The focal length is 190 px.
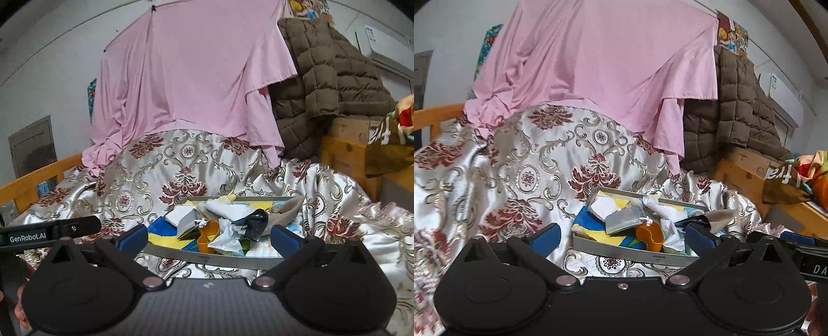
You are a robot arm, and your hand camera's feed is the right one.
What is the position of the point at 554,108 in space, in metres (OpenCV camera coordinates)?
(-0.266, -0.269, 0.683)

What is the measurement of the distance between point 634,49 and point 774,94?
1.228m

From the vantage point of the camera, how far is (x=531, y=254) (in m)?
0.076

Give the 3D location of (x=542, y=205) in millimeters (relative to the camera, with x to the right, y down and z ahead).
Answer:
(-198, 67, 440)

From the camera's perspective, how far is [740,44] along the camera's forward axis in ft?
3.493

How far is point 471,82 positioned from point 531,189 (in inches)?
38.18

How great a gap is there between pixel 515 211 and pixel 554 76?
82.7cm

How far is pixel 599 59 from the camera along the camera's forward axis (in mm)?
889

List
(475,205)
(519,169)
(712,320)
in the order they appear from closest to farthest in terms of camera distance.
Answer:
1. (712,320)
2. (475,205)
3. (519,169)

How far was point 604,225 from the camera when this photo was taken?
0.451 meters

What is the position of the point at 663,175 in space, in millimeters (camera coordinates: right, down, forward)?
(146, -9, 703)

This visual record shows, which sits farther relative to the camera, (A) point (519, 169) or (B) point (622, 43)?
(B) point (622, 43)

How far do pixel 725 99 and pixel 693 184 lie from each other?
39.8cm

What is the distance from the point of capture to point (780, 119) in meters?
1.448

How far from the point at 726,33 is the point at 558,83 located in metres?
1.261

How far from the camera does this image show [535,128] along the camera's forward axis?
1.874ft

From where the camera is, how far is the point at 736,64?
0.664 metres

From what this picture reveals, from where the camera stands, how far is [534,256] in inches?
2.92

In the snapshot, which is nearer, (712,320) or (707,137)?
(712,320)

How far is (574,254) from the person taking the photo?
13.91 inches

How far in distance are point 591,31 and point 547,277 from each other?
113.8 centimetres

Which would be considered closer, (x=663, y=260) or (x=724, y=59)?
(x=663, y=260)

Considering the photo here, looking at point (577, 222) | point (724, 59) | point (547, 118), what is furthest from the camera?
point (724, 59)
